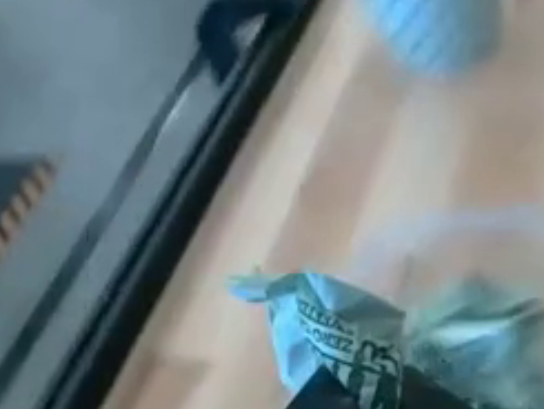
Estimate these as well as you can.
If you measured from the camera, how much farther would the point at (258, 85) be than the crumpled green-and-white sweetener packet located at (334, 336)?
a: 32.4 in b: 14.1 in c: 21.4 in
b
If you measured from the camera, how much farther would the point at (83, 114) be than the point at (92, 365)?
a: 435.5 in b: 248.5 in c: 141.8 in d: 80.9 in
d
If you measured from the camera, how much farther would the point at (103, 187) be than the point at (378, 121)?
a: 65.0 in b: 40.8 in
a
If you measured from the camera, how much farther would the point at (5, 14) be than the point at (482, 187)?
a: 18.0 in b: 113.7 in c: 33.3 in d: 61.5 in
b
How far does the point at (92, 365) sit from the point at (258, 85)?
a: 2.3 in b: 8.2 in c: 4.4 in d: 1.2 in
b
Tell me the distance between the point at (83, 114) and the crumpled green-and-white sweetener packet located at (334, 336).
a: 94.2 in b: 63.5 in
a
